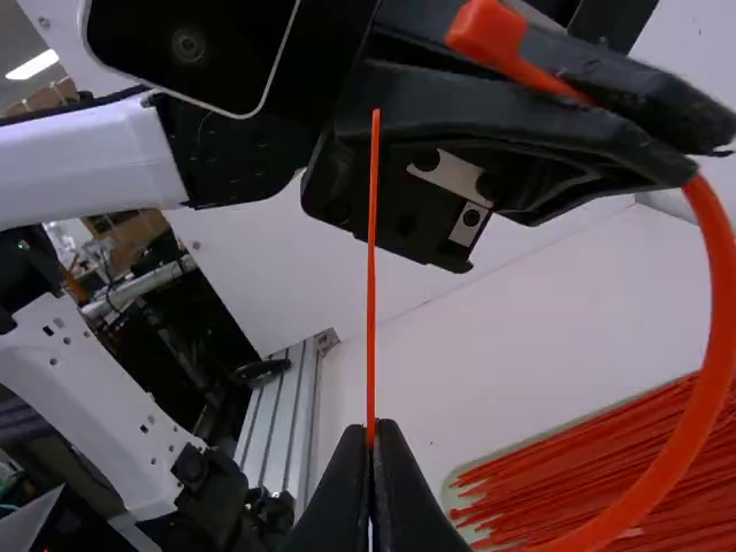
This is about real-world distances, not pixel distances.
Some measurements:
The segment joining pixel [94, 55] and pixel [637, 353] has a length of 23.3 in.
The segment joining pixel [497, 340] and pixel [177, 107] has a length of 22.5 in.
The segment joining pixel [694, 373] and pixel [47, 321] has a length of 23.3 in.
Along the depth axis, pixel [694, 373] lies beyond pixel [94, 55] by 14.5 in.
The depth at pixel [47, 321] is 12.7 in.
Looking at pixel [497, 340] and pixel [177, 107], the one further back is pixel [497, 340].
